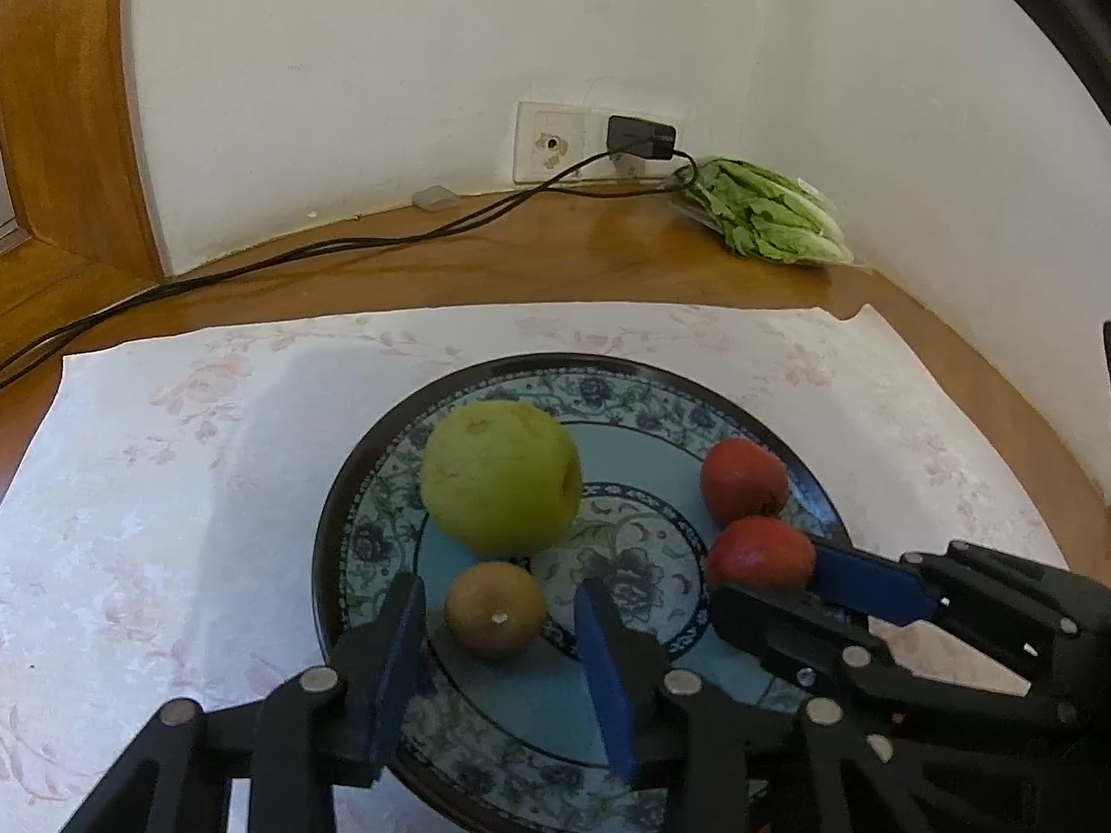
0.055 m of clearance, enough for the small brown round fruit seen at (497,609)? yes
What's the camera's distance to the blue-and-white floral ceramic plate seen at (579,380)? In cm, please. about 18.7 cm
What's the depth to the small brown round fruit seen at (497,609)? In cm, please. about 10.9 cm
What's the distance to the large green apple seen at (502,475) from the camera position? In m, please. about 0.118 m
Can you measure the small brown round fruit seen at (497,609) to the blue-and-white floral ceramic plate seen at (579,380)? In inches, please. about 4.3 in
